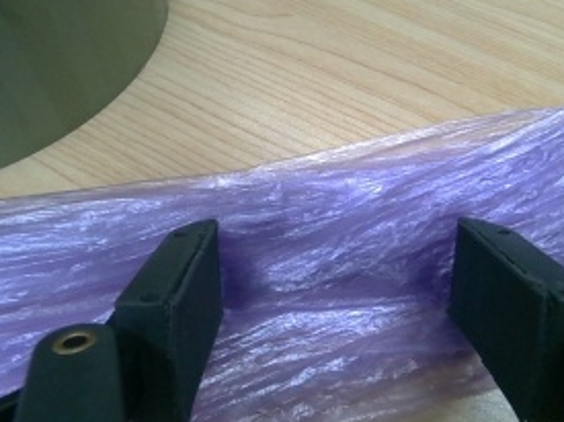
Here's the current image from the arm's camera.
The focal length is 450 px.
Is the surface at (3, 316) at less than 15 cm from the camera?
Yes
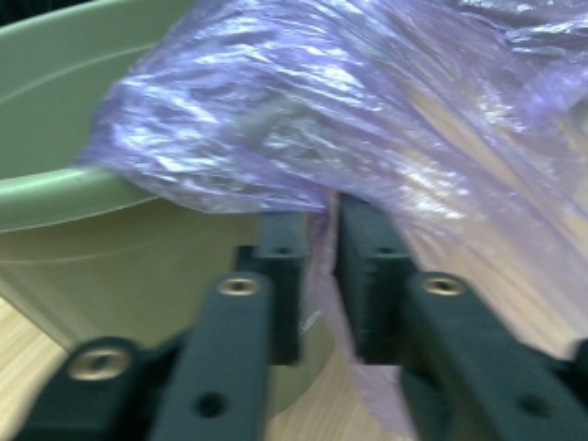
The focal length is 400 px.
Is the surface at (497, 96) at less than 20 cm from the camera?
Yes
